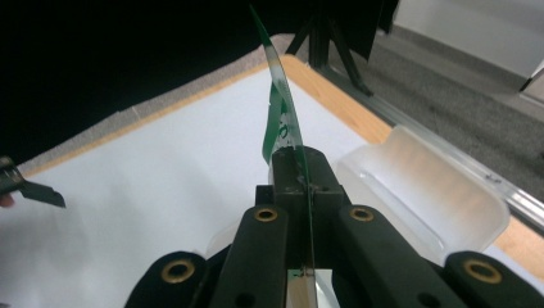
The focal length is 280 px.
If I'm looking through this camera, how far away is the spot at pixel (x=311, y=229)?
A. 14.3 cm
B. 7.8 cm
B
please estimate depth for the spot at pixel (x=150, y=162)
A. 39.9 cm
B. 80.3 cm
A
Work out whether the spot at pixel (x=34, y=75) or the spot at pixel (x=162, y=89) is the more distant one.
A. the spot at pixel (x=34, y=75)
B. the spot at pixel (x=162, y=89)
B
